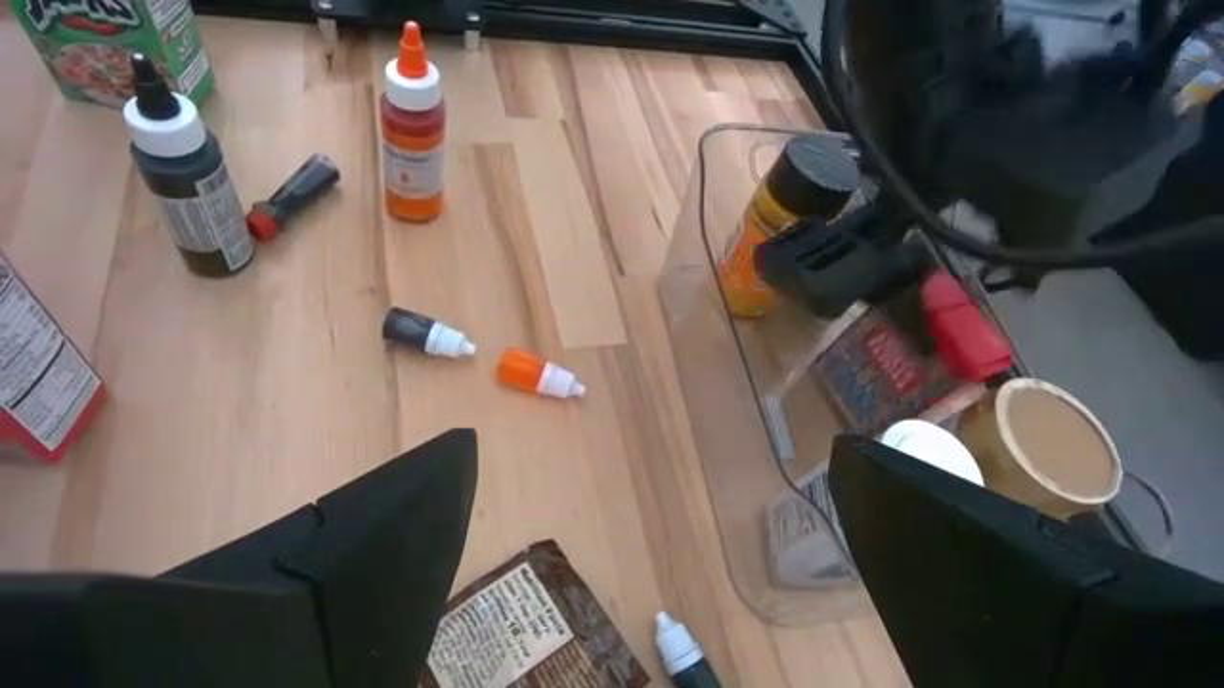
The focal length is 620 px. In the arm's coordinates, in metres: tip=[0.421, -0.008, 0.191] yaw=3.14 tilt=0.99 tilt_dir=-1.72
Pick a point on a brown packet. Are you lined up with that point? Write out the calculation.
Brown packet: pixel (528, 637)
Spot straight below the gripper: (530, 649)
Offset right in the picture ≈ -0.001 m
Offset up in the picture ≈ 0.005 m
Picture right, in the arm's axes = (cos(yaw), sin(yaw)) = (cos(3.14), sin(3.14)) = (-1.000, 0.002)
Picture up, in the arm's axes = (-sin(yaw), cos(yaw)) = (-0.002, -1.000)
Move = offset right × picture right + offset up × picture up = -0.001 × (-1.000, 0.002) + 0.005 × (-0.002, -1.000) = (0.001, -0.005) m
Goal = tip + move = (0.421, -0.008) + (0.001, -0.005) = (0.422, -0.013) m
Length of the move = √(0.001² + (-0.005)²) = 0.005 m
Lined up (within 0.02 m)? 0.005 < 0.02, so yes
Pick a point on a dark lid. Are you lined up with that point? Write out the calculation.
Dark lid: pixel (813, 172)
Spot straight below the gripper: (530, 649)
Offset right in the picture ≈ 0.117 m
Offset up in the picture ≈ 0.209 m
Picture right, in the arm's axes = (cos(yaw), sin(yaw)) = (cos(3.14), sin(3.14)) = (-1.000, 0.002)
Picture up, in the arm's axes = (-sin(yaw), cos(yaw)) = (-0.002, -1.000)
Move = offset right × picture right + offset up × picture up = 0.117 × (-1.000, 0.002) + 0.209 × (-0.002, -1.000) = (-0.117, -0.209) m
Goal = tip + move = (0.421, -0.008) + (-0.117, -0.209) = (0.304, -0.217) m
Length of the move = √((-0.117)² + (-0.209)²) = 0.240 m
Lined up (within 0.02 m)? 0.240 ≥ 0.02, so no
